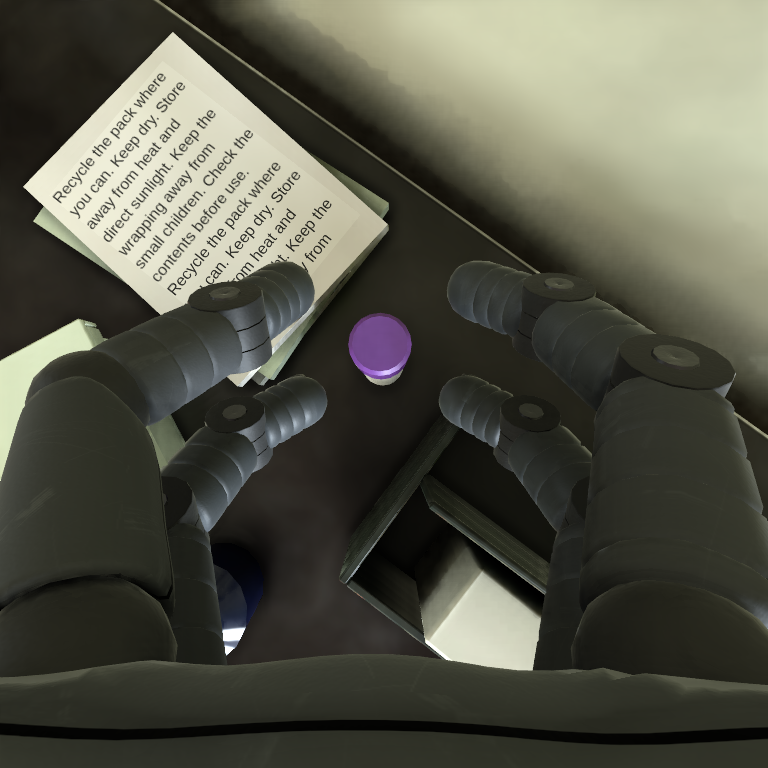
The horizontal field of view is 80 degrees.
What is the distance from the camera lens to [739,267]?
0.202m

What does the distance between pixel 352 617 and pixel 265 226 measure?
0.208 metres

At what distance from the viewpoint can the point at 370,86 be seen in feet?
0.861

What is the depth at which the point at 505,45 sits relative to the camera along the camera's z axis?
0.180 m

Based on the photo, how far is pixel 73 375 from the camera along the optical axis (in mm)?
75

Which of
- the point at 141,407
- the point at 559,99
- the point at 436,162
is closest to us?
the point at 141,407

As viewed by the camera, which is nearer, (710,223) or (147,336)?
(147,336)

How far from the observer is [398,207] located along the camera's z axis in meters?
0.254

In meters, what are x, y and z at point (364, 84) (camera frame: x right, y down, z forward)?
(-0.011, -0.173, 0.265)

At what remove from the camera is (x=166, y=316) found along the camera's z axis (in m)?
0.094

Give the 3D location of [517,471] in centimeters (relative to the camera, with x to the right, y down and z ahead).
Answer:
(3.5, 2.3, 12.0)

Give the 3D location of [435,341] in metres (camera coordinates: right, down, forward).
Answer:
(0.028, -0.023, 0.250)

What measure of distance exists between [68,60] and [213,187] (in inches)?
5.11

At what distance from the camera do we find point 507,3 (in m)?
0.164

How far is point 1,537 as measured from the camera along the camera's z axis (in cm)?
4.9

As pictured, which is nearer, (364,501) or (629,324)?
(629,324)

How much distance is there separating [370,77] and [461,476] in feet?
0.739

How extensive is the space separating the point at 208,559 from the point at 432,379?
0.171 metres

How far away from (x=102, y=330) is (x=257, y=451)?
0.591ft

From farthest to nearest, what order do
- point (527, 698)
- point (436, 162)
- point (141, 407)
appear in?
point (436, 162)
point (141, 407)
point (527, 698)

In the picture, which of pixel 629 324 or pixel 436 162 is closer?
pixel 629 324

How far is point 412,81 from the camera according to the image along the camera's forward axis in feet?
0.771

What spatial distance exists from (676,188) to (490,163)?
9.9 cm
